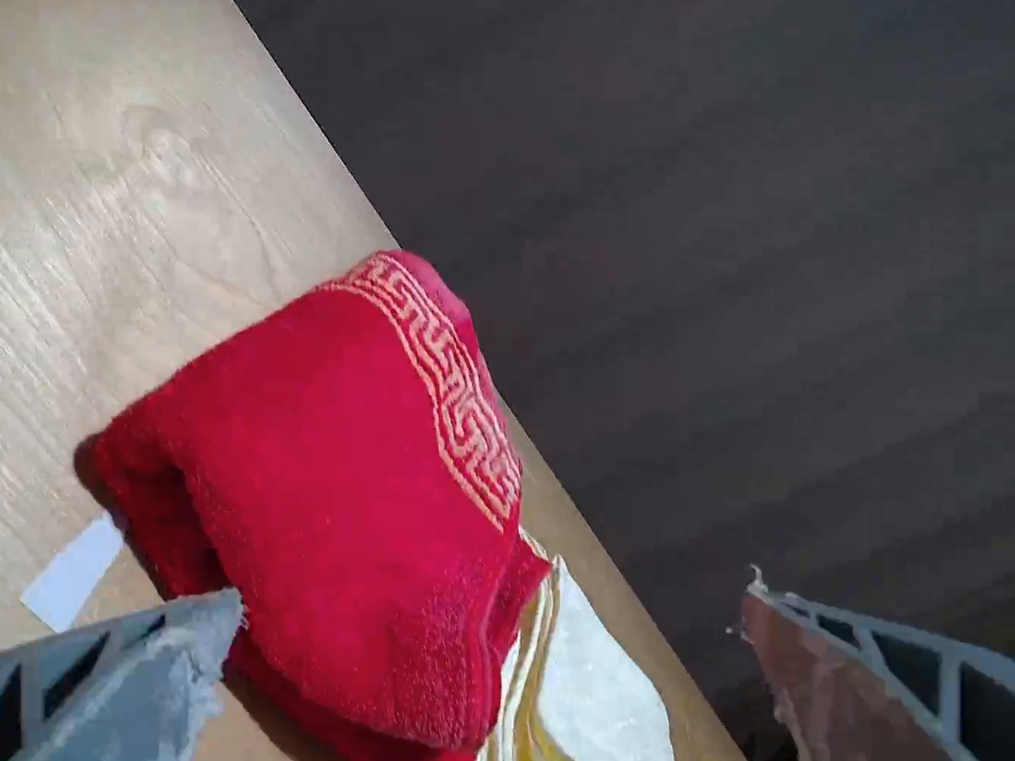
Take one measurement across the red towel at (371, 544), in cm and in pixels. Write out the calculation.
Physical size ~ 14.5 cm
Opposite edges: (242, 331), (486, 734)
Apparent size = sqrt((486 - 242)**2 + (734 - 331)**2) = 471 px
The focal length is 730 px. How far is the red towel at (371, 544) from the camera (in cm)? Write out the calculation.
Distance = focal length * physical size / apparent size = 730 * 14.5 / 471 = 22.5 cm
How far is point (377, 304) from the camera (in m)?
0.28
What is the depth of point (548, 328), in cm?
111.8
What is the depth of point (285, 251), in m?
0.37
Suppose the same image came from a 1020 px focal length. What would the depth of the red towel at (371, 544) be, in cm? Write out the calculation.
Distance = focal length * physical size / apparent size = 1020 * 14.5 / 471 = 31.4 cm
